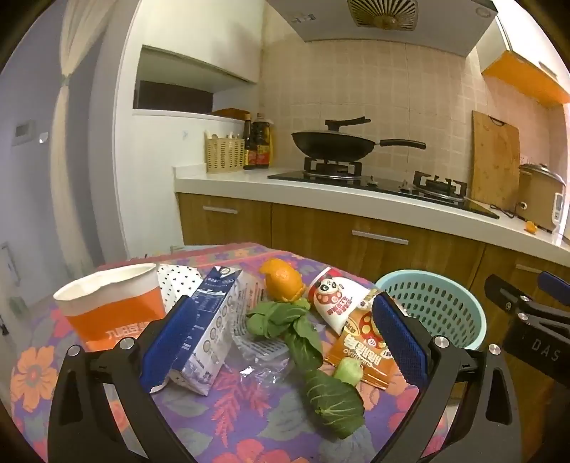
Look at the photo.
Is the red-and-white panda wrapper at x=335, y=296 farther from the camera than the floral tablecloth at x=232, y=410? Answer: yes
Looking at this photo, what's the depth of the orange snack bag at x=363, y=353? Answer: Maybe 18.9 cm.
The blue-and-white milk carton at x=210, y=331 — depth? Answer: That's 16.7 cm.
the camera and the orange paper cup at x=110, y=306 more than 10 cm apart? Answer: yes
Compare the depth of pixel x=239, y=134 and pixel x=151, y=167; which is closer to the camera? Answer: Pixel x=151, y=167, I think.
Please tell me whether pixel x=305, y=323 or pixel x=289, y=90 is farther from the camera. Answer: Pixel x=289, y=90 is farther.
